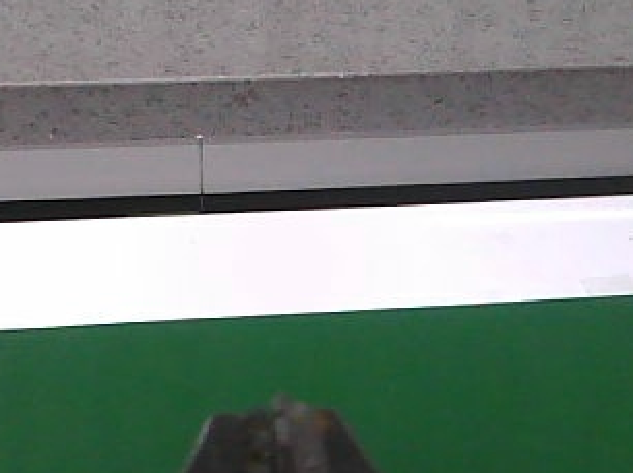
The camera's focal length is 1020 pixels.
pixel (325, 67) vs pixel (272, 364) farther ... Pixel (325, 67)
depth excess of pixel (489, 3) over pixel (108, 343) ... 206 mm
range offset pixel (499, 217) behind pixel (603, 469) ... 239 mm
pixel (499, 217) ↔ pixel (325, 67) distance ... 147 mm
